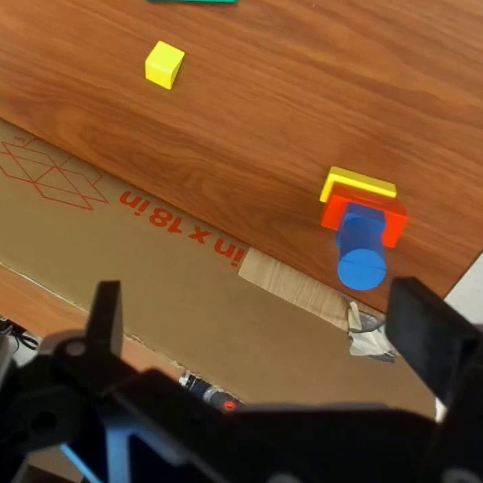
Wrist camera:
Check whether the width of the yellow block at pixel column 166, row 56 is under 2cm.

no

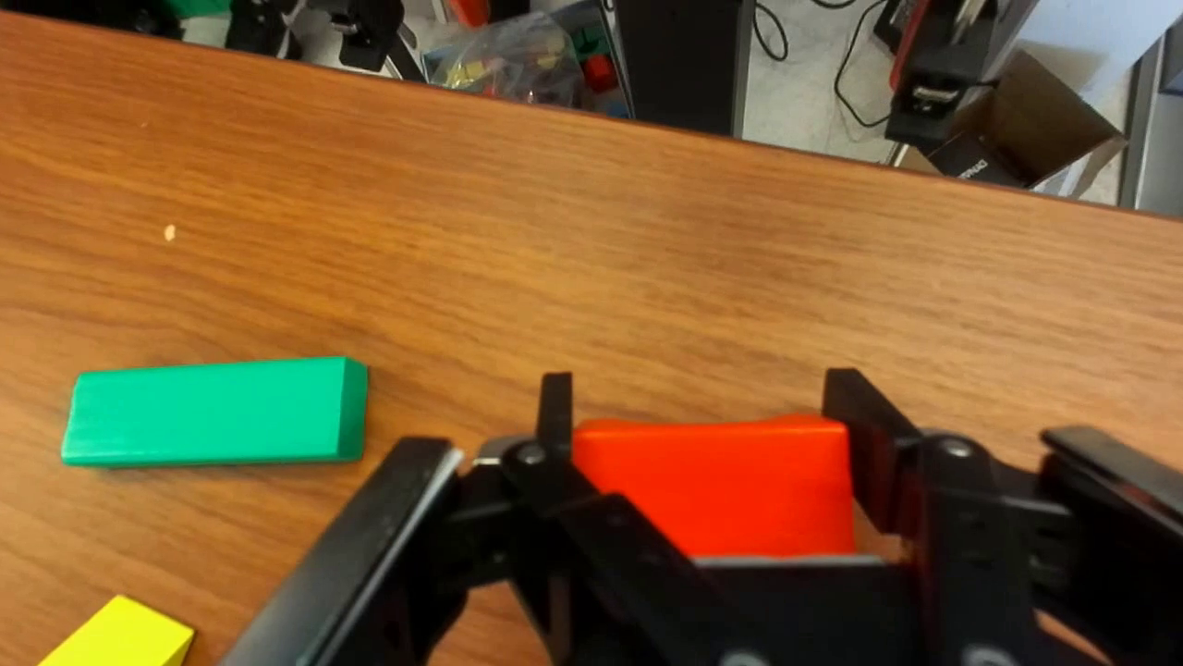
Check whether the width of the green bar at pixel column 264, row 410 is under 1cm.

no

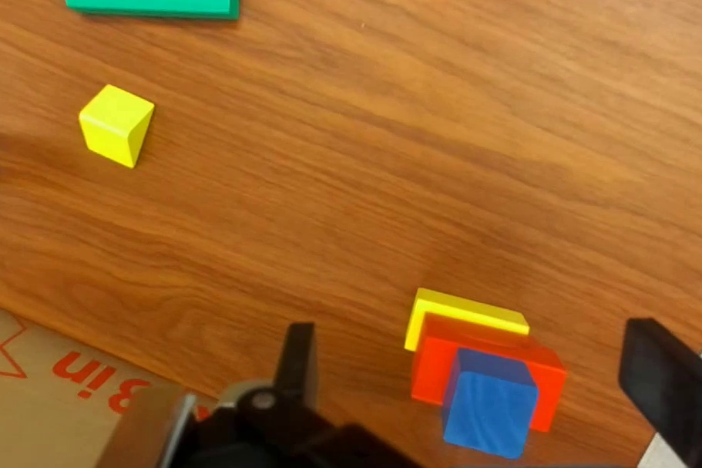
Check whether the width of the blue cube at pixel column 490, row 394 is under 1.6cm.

no

